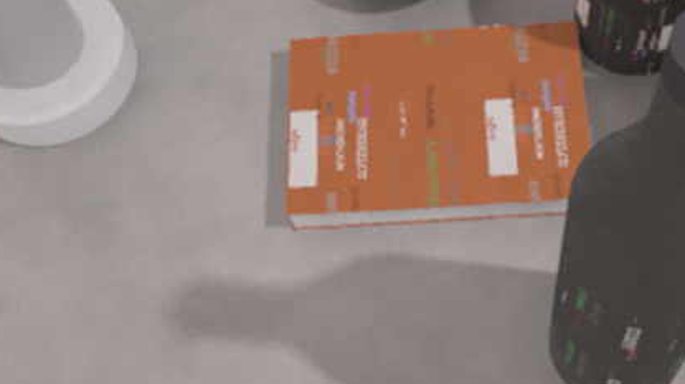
closest to lens, pixel (x=555, y=338) or pixel (x=352, y=218)	Pixel (x=555, y=338)
pixel (x=520, y=78) z distance from camera	62 cm
pixel (x=581, y=86) to the book near (x=434, y=126) dist	9 cm
camera depth of the book near (x=434, y=126)	61 cm
range to pixel (x=553, y=177)	58 cm
measured depth of pixel (x=387, y=223)	61 cm
